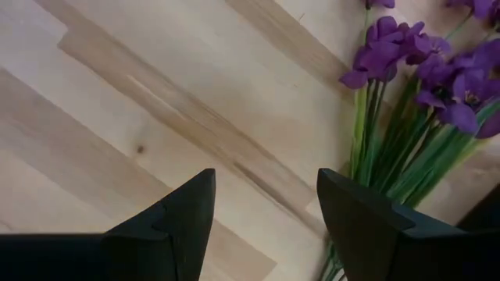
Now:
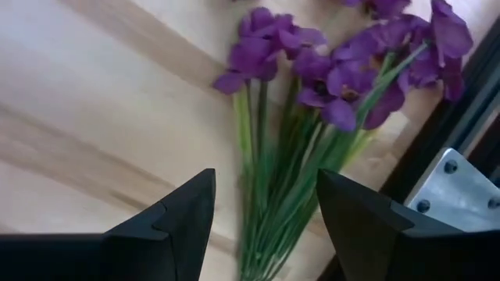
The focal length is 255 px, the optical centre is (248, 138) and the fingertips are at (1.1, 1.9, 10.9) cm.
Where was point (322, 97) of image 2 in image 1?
[441, 100]
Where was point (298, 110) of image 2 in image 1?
[410, 111]
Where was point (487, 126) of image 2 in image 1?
out of view
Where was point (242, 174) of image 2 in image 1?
[348, 161]
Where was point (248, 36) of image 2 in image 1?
[378, 40]
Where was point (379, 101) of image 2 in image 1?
[497, 111]
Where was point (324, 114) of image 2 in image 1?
[445, 114]
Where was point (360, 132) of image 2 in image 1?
[472, 139]
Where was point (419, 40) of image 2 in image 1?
out of view
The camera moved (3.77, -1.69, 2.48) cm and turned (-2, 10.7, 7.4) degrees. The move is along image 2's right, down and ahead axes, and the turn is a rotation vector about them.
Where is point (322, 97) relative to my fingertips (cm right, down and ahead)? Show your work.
In image 1: (441, 100)
Lens distortion: small
Corrected for the turn = (441, 100) rotated by (2, -10.7, -7.4) degrees = (370, 76)
Parallax in x = 370 − 322 = 48 px
Pixels from centre = 370 − 248 = 122 px
Depth = (focal length × move right − pixels from centre × move ahead) / parallax = (255 × 3.77 − 122 × 2.48) / 48 = (961.35 − 302.56) / 48 = 658.79 / 48 = 13.7 cm
Right of the camera = (x − centre x) × depth / focal length = (322 − 248) × 13.7 / 255 = 4.0 cm
Down from the camera = (y − centre y) × depth / focal length = (97 − 138) × 13.7 / 255 = -2.2 cm
Offset = (right, down, depth) − fingertips = (4.0, -2.2, 13.7) − (1.1, 1.9, 10.9) = (2.9, -4.1, 2.8) cm
Between the fingers? no
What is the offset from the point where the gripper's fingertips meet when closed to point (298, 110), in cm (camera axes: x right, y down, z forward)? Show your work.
In image 1: (410, 111)
Lens distortion: small
Corrected for the turn = (410, 111) rotated by (2, -10.7, -7.4) degrees = (346, 89)
Parallax in x = 346 − 298 = 48 px
Pixels from centre = 346 − 248 = 98 px
Depth = (focal length × move right − pixels from centre × move ahead) / parallax = (255 × 3.77 − 98 × 2.48) / 48 = (961.35 − 243.04) / 48 = 718.31 / 48 = 15.0 cm
Right of the camera = (x − centre x) × depth / focal length = (298 − 248) × 15.0 / 255 = 2.9 cm
Down from the camera = (y − centre y) × depth / focal length = (110 − 138) × 15.0 / 255 = -1.6 cm
Offset = (right, down, depth) − fingertips = (2.9, -1.6, 15.0) − (1.1, 1.9, 10.9) = (1.8, -3.5, 4.1) cm
Between the fingers? no
